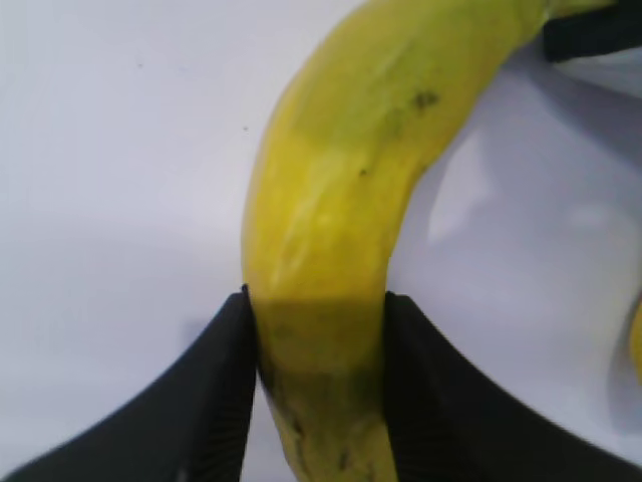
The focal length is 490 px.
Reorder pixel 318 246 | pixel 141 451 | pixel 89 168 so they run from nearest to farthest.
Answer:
pixel 141 451, pixel 318 246, pixel 89 168

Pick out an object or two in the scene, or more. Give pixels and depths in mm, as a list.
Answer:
- long curved yellow banana (346, 211): 91 mm

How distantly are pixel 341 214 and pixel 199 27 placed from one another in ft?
0.207

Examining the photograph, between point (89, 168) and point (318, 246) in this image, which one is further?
point (89, 168)

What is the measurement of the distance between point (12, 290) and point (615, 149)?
184 millimetres

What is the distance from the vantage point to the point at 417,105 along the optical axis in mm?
92

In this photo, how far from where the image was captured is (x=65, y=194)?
0.124m

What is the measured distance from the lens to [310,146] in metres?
0.092

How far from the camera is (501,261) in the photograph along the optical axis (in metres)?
0.164

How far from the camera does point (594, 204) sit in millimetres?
167

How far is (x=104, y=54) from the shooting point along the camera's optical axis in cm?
11.6

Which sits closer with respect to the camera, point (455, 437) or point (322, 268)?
point (455, 437)

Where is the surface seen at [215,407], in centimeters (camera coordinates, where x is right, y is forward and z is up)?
(-1.6, 7.4, -2.8)

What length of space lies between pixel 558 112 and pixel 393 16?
0.085 m

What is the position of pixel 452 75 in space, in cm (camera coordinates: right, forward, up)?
(2.5, 9.4, 2.8)

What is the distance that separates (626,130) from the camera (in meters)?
0.161

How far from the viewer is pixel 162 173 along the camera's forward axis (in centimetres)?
12.8

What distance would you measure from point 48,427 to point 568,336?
173mm
